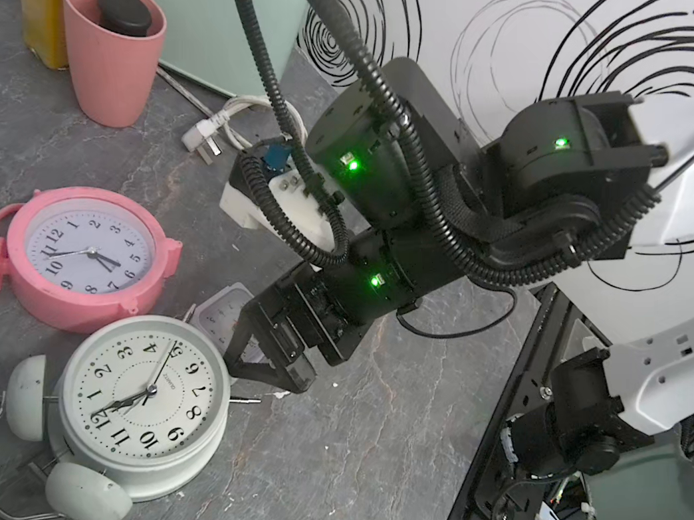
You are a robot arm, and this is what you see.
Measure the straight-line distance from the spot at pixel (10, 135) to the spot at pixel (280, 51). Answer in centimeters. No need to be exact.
28
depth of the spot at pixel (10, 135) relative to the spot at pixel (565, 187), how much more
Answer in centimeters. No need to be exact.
21
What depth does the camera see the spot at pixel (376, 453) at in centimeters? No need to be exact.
40
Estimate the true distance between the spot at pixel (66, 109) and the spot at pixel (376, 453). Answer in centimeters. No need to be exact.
43
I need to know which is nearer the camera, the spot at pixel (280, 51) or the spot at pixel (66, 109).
spot at pixel (66, 109)
